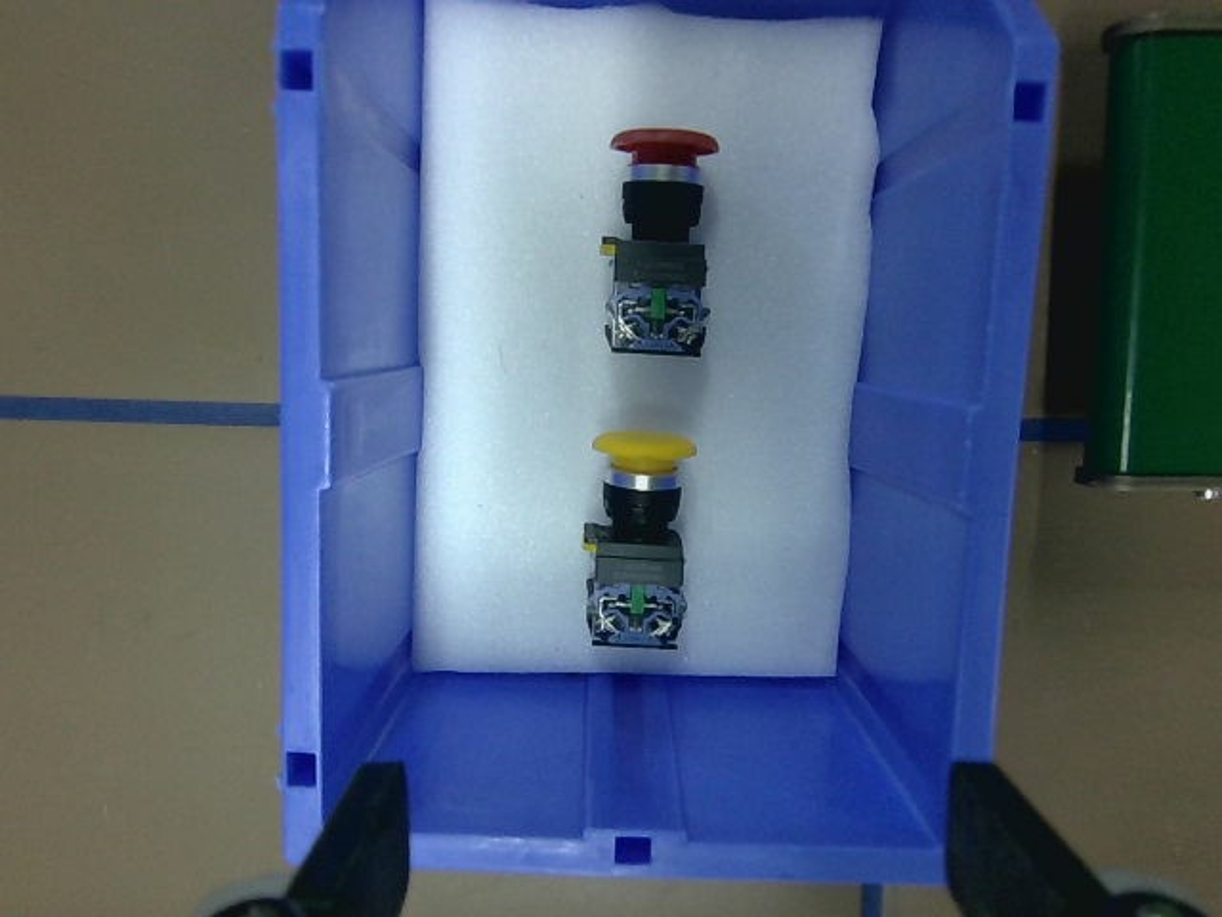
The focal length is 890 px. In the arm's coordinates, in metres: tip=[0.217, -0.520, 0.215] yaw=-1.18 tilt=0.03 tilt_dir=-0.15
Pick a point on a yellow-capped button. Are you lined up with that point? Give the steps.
Yellow-capped button: pixel (638, 449)
Spot straight below the gripper: (647, 580)
Gap right in the image ≈ -0.003 m
Gap up in the image ≈ 0.048 m
Image right, in the arm's axes = (cos(yaw), sin(yaw)) = (cos(-1.18), sin(-1.18)) = (0.381, -0.925)
Image up, in the arm's axes = (-sin(yaw), cos(yaw)) = (0.925, 0.381)
Move = gap right × image right + gap up × image up = -0.003 × (0.381, -0.925) + 0.048 × (0.925, 0.381) = (0.043, 0.021) m
Goal = tip + move = (0.217, -0.520) + (0.043, 0.021) = (0.260, -0.499) m
Distance to move = √(0.043² + 0.021²) = 0.048 m
Lined up (within 0.02 m)? 0.048 ≥ 0.02, so no
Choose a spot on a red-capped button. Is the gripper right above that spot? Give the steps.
Red-capped button: pixel (652, 144)
Spot straight below the gripper: (647, 580)
Gap right in the image ≈ 0.003 m
Gap up in the image ≈ 0.152 m
Image right, in the arm's axes = (cos(yaw), sin(yaw)) = (cos(-1.18), sin(-1.18)) = (0.381, -0.925)
Image up, in the arm's axes = (-sin(yaw), cos(yaw)) = (0.925, 0.381)
Move = gap right × image right + gap up × image up = 0.003 × (0.381, -0.925) + 0.152 × (0.925, 0.381) = (0.142, 0.055) m
Goal = tip + move = (0.217, -0.520) + (0.142, 0.055) = (0.359, -0.465) m
Distance to move = √(0.142² + 0.055²) = 0.152 m
Lined up (within 0.02 m)? 0.152 ≥ 0.02, so no
